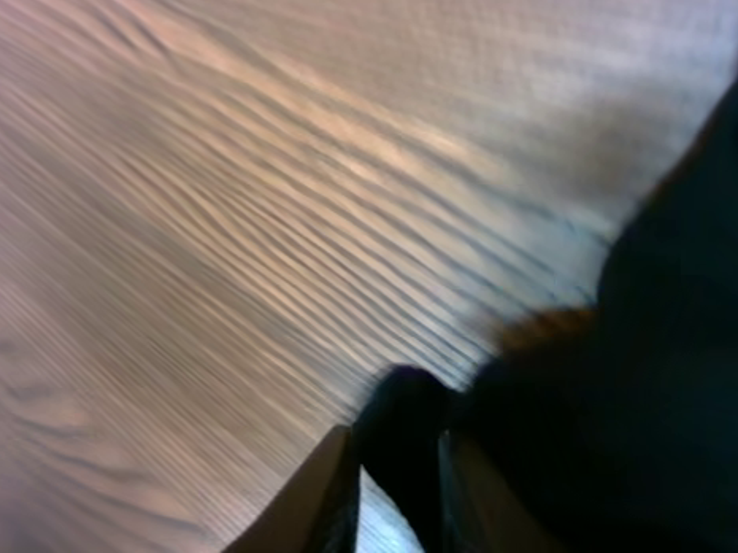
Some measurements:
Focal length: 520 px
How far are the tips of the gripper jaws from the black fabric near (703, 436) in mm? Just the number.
71
